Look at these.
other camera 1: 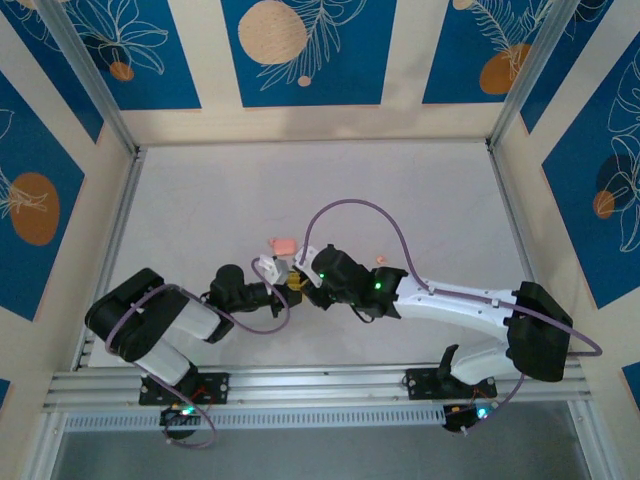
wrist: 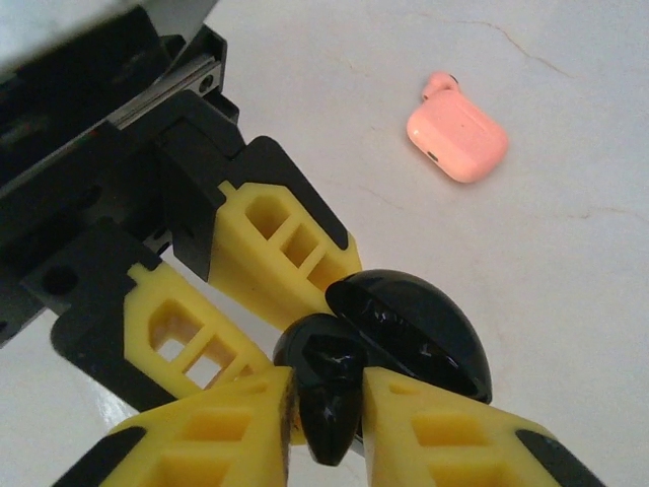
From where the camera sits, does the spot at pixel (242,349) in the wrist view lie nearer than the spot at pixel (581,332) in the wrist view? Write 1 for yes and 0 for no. 1
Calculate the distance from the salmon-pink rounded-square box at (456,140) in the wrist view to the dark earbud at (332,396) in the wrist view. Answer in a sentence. A straight line from the salmon-pink rounded-square box at (456,140) in the wrist view to the dark earbud at (332,396) in the wrist view would be 20 centimeters long.
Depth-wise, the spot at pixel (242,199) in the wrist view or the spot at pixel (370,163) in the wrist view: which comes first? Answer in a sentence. Of the spot at pixel (242,199) in the wrist view and the spot at pixel (370,163) in the wrist view, the one in front from the camera's view is the spot at pixel (242,199) in the wrist view.
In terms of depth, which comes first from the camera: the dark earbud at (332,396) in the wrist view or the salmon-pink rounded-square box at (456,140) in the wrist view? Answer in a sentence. Of the dark earbud at (332,396) in the wrist view and the salmon-pink rounded-square box at (456,140) in the wrist view, the shallower in depth is the dark earbud.
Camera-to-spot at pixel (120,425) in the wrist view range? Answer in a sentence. The spot at pixel (120,425) in the wrist view sits 6 centimeters from the camera.
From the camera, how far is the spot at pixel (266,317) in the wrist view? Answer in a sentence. Measured from the camera, the spot at pixel (266,317) in the wrist view is 12 centimeters away.
